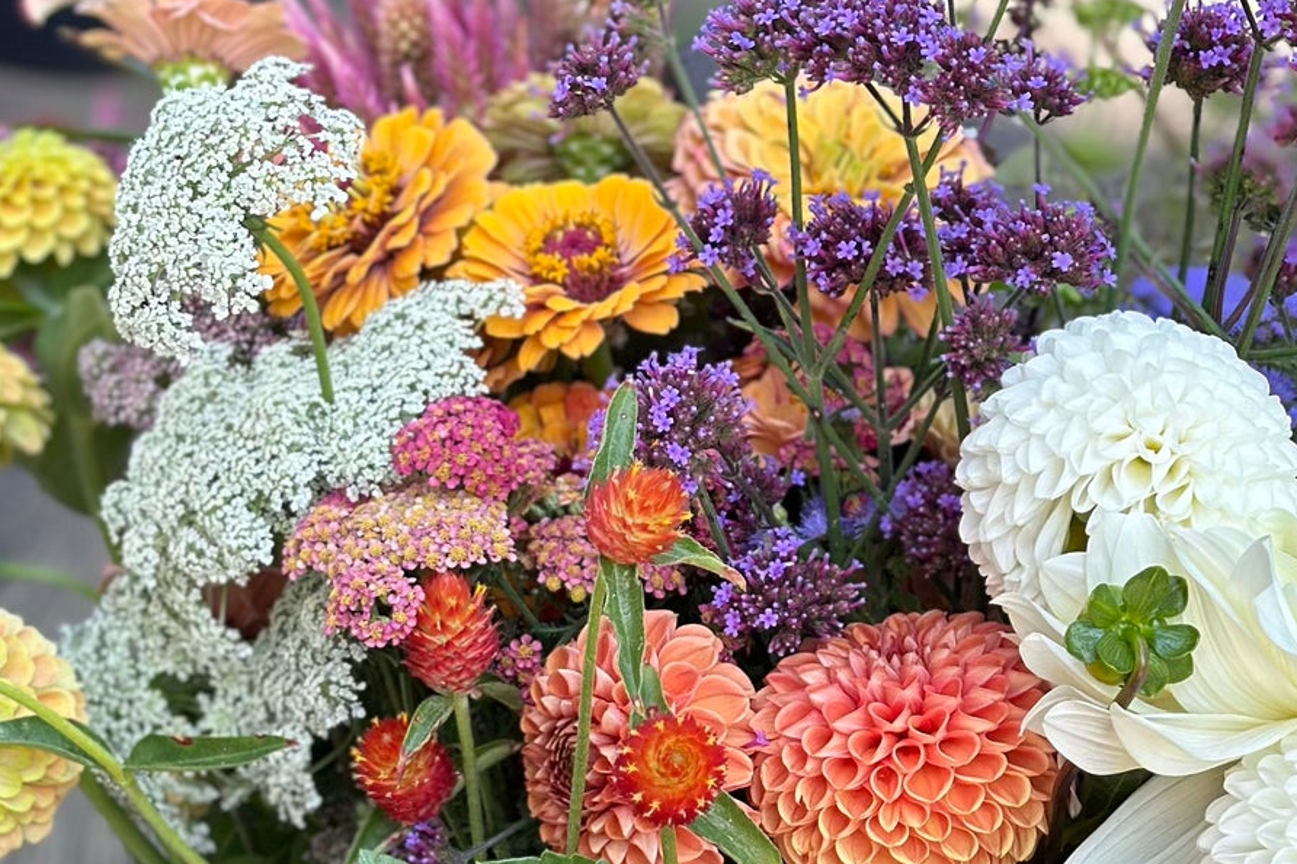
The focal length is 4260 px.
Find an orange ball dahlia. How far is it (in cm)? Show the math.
Location: (905, 758)
Edge pixels: (769, 834), (1036, 682)
Size in pixels = √((1036 - 769)² + (834 - 682)²) = 307 px
Physical size ≈ 7.1 cm
Depth = focal length · physical size / size in pixels = 4260 · 7.1 / 307 = 98.5 cm
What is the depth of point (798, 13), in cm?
99.7
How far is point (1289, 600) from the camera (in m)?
0.95
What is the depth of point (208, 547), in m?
1.06
